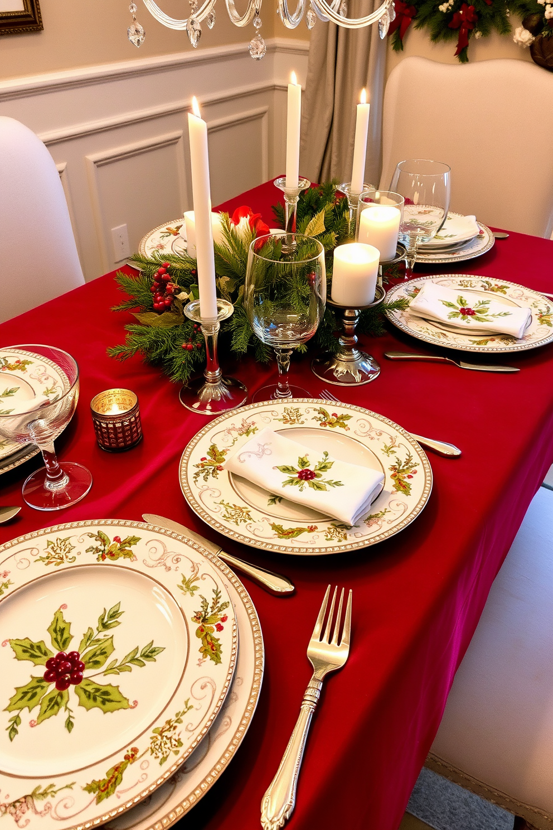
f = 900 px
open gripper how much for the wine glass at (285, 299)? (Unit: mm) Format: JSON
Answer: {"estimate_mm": 89}
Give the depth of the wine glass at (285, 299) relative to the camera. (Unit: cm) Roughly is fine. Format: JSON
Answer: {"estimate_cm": 101}
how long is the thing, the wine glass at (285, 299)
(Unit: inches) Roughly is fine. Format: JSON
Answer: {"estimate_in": 7}
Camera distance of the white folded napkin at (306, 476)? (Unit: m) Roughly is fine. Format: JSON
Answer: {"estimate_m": 0.95}
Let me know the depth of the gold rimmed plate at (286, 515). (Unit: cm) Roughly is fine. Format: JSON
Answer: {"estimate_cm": 92}
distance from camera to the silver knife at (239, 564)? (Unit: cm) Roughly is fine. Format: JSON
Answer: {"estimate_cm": 88}
